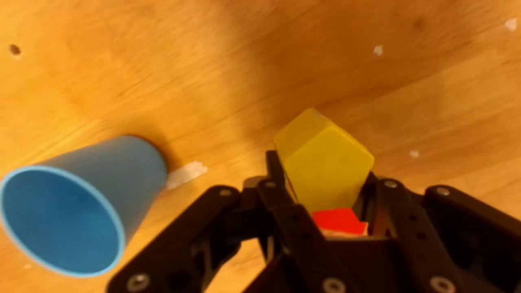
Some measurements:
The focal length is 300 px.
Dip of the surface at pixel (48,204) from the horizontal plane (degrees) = 88 degrees
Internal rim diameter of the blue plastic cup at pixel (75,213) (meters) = 0.072 m
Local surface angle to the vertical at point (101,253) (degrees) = 8 degrees
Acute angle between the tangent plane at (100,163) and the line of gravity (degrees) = 9 degrees
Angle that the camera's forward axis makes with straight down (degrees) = 24 degrees
